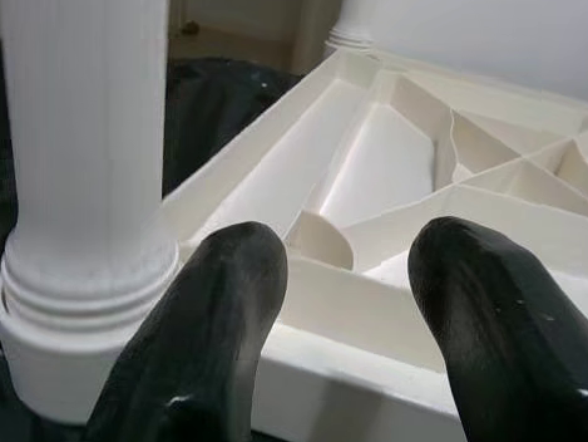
farther from camera: pixel (x=405, y=89) or pixel (x=444, y=150)?
Options: pixel (x=444, y=150) | pixel (x=405, y=89)
Answer: pixel (x=405, y=89)
Give the range difference of pixel (x=299, y=337) relative to pixel (x=581, y=325).
Options: 17.3 centimeters | 8.5 centimeters
Answer: 8.5 centimeters
Judging from the image, how far is pixel (x=581, y=325) from pixel (x=65, y=251)?
Options: 11.3 centimeters | 59.4 centimeters | 19.6 centimeters | 34.1 centimeters
Answer: 11.3 centimeters
Depth of pixel (x=65, y=251) from the viewer?
Options: 23.7 centimeters | 12.8 centimeters
Answer: 12.8 centimeters
Which has more distance from the camera: pixel (x=124, y=319) or pixel (x=464, y=308)?
Options: pixel (x=464, y=308) | pixel (x=124, y=319)
Answer: pixel (x=124, y=319)
How far would I have to move to get from pixel (x=405, y=89) to pixel (x=124, y=319) in a straight line?
Options: 47.5 centimeters | 32.1 centimeters
Answer: 32.1 centimeters
